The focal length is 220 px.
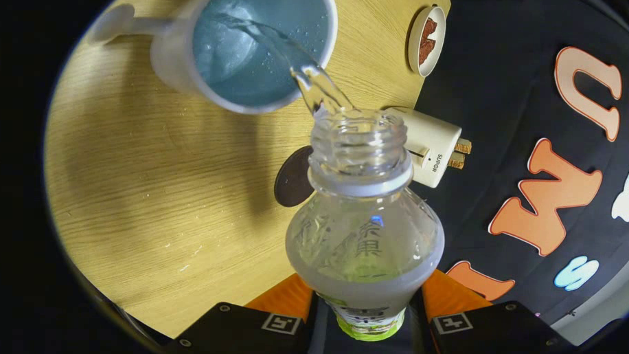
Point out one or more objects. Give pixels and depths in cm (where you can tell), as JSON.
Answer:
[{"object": "bottle", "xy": [364, 234], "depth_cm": 7.5}, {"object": "white box", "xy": [432, 145], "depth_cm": 36.9}, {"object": "cup", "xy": [250, 46], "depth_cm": 14.5}, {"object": "dark coaster", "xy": [292, 176]}, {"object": "small round dish", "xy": [427, 40], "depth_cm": 35.3}]

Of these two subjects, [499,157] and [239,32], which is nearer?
[239,32]

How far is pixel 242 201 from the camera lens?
270mm

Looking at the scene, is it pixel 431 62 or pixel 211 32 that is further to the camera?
pixel 431 62

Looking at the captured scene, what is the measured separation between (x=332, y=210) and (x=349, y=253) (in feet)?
0.062

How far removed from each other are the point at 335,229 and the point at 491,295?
87.1cm

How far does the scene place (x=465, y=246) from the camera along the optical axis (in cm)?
55.4

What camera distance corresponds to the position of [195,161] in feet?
0.620

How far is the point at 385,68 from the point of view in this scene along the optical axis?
33.5 centimetres

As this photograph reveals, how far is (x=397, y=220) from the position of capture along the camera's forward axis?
0.245ft

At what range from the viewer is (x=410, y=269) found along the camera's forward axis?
7.1 cm

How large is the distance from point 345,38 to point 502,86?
50.3cm

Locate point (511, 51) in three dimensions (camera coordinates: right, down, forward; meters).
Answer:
(0.522, -0.414, 0.349)

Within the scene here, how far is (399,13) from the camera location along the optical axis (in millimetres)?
245

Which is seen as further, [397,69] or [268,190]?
[397,69]

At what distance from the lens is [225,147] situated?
208 millimetres

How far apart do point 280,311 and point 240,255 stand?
257mm

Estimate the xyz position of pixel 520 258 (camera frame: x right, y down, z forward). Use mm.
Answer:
(609, 312, 432)
